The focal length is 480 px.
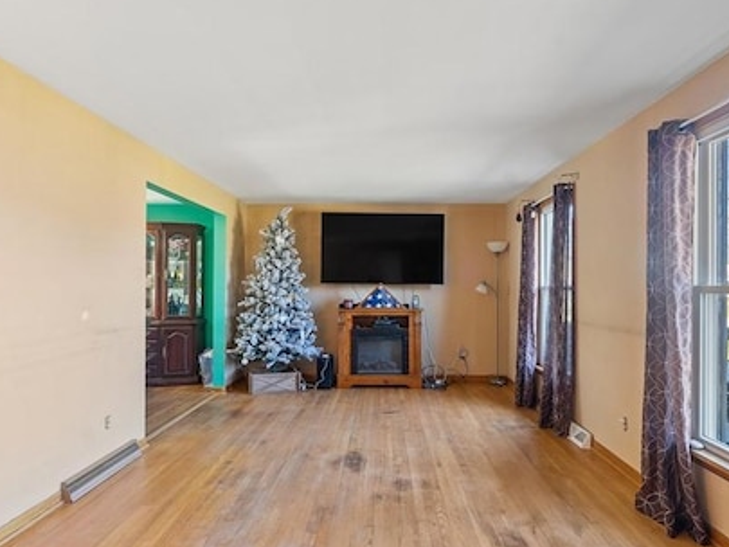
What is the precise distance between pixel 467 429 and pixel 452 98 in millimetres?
2954

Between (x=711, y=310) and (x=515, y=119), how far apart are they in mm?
1681

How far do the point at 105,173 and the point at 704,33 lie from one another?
3617 mm

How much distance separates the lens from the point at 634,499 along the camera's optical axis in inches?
111

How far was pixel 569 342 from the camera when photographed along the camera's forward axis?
411 centimetres

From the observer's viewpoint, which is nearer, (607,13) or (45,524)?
(607,13)

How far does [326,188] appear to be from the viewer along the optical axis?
5649mm

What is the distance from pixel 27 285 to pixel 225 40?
1.73 m

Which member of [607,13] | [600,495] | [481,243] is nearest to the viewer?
[607,13]

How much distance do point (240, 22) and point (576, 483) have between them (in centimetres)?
332

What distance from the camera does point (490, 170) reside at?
4.71 meters

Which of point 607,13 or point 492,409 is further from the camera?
point 492,409

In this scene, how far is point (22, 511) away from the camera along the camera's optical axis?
2588 mm

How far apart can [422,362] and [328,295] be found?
164 centimetres

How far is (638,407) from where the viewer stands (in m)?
3.10

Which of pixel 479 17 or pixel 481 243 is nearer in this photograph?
pixel 479 17

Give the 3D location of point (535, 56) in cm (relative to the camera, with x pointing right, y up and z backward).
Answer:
(84, 106, -236)

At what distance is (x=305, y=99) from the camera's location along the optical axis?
9.74 feet

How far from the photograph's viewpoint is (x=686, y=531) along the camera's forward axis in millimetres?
2409

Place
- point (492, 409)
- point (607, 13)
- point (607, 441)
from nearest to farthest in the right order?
1. point (607, 13)
2. point (607, 441)
3. point (492, 409)

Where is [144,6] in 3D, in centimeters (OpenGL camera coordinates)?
(-89, 108, -203)

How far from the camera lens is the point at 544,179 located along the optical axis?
510 centimetres

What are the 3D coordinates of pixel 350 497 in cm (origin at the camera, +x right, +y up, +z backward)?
(-8, -140, -290)
